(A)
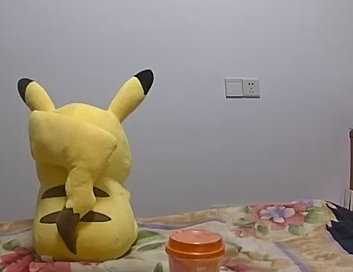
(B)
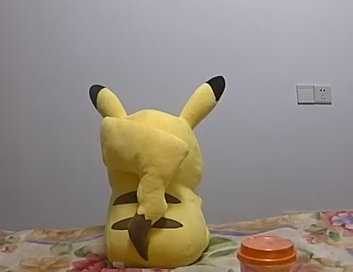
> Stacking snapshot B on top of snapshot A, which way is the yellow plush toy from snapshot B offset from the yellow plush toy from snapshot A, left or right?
right
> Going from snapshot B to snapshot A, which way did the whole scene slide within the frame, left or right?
left
